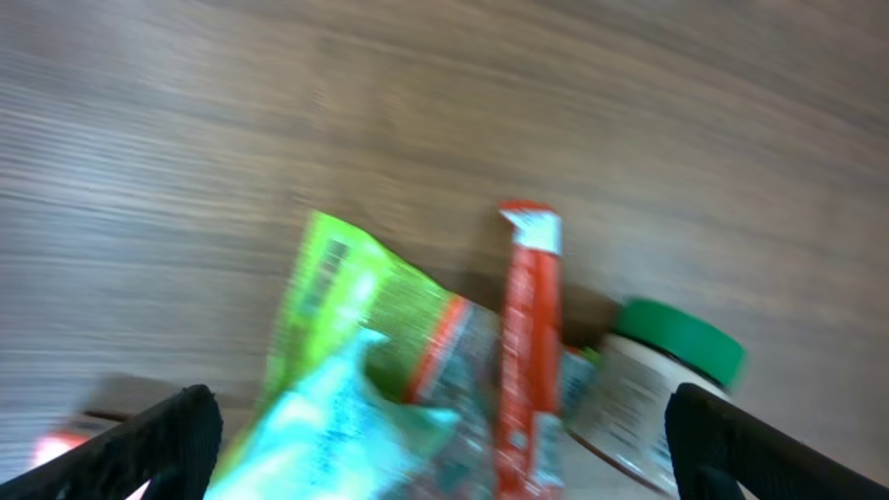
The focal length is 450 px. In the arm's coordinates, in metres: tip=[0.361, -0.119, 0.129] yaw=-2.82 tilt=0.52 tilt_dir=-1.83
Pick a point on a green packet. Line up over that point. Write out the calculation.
Green packet: at (356, 289)
Going straight down, the gripper lands at: (363, 314)
Offset right in the image ~ -0.003 m
Offset up in the image ~ 0.012 m
Image right, in the arm's axes = (cos(yaw), sin(yaw)) = (cos(-2.82), sin(-2.82)) = (-0.949, -0.316)
Image up, in the arm's axes = (-sin(yaw), cos(yaw)) = (0.316, -0.949)
Move = offset right * image right + offset up * image up = -0.003 * (-0.949, -0.316) + 0.012 * (0.316, -0.949) = (0.007, -0.010) m
Goal = tip + move = (0.361, -0.119) + (0.007, -0.010) = (0.368, -0.129) m
Distance to move = sqrt(0.007**2 + (-0.010)**2) = 0.012 m
Lined up to begin with (within 0.02 m)? 0.012 < 0.02, so yes
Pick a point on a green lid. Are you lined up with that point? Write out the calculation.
Green lid: at (653, 324)
Going straight down, the gripper lands at: (363, 314)
Offset right in the image ~ 0.145 m
Offset up in the image ~ -0.007 m
Image right, in the arm's axes = (cos(yaw), sin(yaw)) = (cos(-2.82), sin(-2.82)) = (-0.949, -0.316)
Image up, in the arm's axes = (-sin(yaw), cos(yaw)) = (0.316, -0.949)
Move = offset right * image right + offset up * image up = 0.145 * (-0.949, -0.316) + (-0.007) * (0.316, -0.949) = (-0.140, -0.039) m
Goal = tip + move = (0.361, -0.119) + (-0.140, -0.039) = (0.221, -0.158) m
Distance to move = sqrt((-0.140)**2 + (-0.039)**2) = 0.145 m
Lined up (within 0.02 m)? 0.145 >= 0.02, so no
